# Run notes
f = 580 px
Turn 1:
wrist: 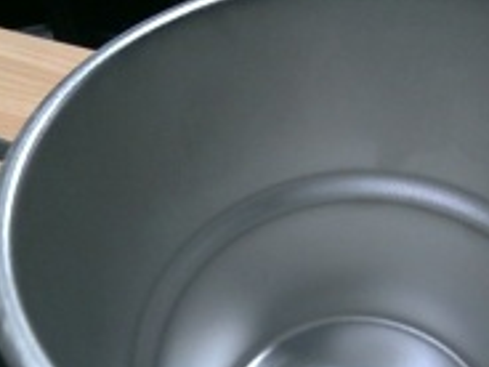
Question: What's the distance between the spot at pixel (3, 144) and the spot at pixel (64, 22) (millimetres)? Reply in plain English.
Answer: As the crow flies, the spot at pixel (3, 144) to the spot at pixel (64, 22) is 1357 mm.

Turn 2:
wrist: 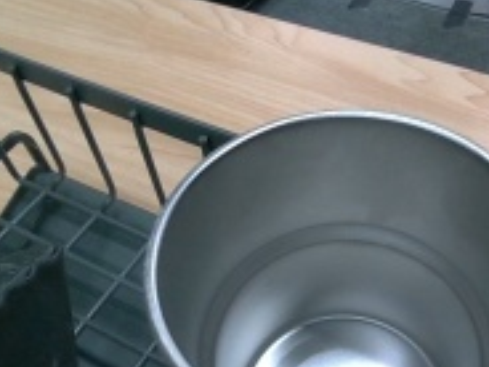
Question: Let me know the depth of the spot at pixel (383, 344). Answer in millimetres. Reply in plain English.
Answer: Relative to the camera, the spot at pixel (383, 344) sits at a depth of 161 mm.

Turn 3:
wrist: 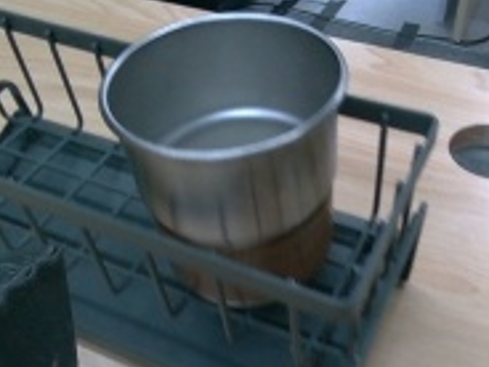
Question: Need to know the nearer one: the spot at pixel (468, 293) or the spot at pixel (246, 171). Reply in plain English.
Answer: Weighing the spot at pixel (468, 293) against the spot at pixel (246, 171) for camera distance, the nearer is the spot at pixel (246, 171).

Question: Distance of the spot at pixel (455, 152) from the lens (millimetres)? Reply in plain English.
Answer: The spot at pixel (455, 152) is at a depth of 361 mm.

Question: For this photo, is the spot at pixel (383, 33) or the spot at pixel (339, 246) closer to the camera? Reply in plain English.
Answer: Depth-wise, of the spot at pixel (383, 33) and the spot at pixel (339, 246), the nearer is the spot at pixel (339, 246).

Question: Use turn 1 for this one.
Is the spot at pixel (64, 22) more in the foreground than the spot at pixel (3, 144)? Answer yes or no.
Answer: no

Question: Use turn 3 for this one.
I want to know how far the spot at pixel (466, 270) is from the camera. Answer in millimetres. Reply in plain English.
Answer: From the look of it, the spot at pixel (466, 270) is 278 mm from the camera.

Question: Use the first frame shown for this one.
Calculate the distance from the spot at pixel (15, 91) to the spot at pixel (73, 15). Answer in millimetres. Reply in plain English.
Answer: The actual distance between the spot at pixel (15, 91) and the spot at pixel (73, 15) is close to 1116 mm.

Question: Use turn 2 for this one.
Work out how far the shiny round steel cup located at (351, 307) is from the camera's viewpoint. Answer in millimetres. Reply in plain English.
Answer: Along the camera's viewing axis, the shiny round steel cup located at (351, 307) is 166 mm out.

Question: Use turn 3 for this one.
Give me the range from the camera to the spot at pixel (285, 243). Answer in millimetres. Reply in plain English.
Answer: The camera sees the spot at pixel (285, 243) at a depth of 193 mm.

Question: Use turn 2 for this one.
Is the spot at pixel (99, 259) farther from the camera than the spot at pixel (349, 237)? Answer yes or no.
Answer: yes

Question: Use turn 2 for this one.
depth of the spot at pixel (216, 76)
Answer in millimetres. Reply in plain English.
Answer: From the lens, the spot at pixel (216, 76) is about 365 mm away.

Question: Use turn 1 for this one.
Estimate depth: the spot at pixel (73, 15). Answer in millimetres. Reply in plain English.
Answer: Measured from the camera, the spot at pixel (73, 15) is 1458 mm away.

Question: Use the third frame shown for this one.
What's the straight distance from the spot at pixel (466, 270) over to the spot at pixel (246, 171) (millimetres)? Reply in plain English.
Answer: distance from the spot at pixel (466, 270) to the spot at pixel (246, 171) is roughly 166 mm

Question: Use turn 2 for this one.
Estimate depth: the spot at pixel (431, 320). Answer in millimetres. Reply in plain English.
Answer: The spot at pixel (431, 320) sits 151 mm from the camera.

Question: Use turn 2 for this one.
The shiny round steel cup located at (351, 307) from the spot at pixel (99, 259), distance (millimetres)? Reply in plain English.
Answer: Between the shiny round steel cup located at (351, 307) and the spot at pixel (99, 259), the distance is 107 mm.

